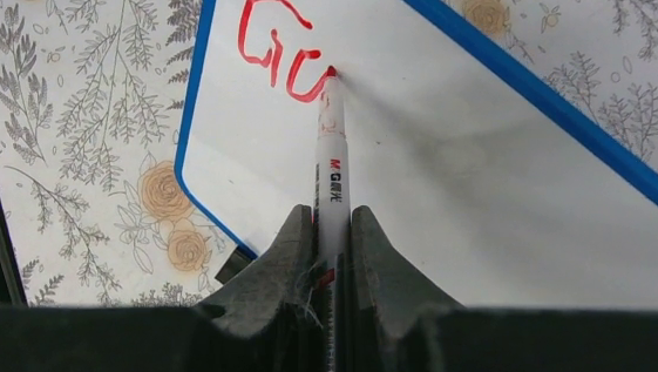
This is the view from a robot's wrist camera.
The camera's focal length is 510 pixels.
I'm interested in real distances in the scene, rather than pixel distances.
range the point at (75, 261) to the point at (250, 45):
23cm
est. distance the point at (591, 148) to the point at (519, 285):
7cm
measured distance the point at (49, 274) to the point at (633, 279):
34cm
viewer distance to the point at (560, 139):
15cm
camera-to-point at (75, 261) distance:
34cm
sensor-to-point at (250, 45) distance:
20cm
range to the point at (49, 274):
35cm
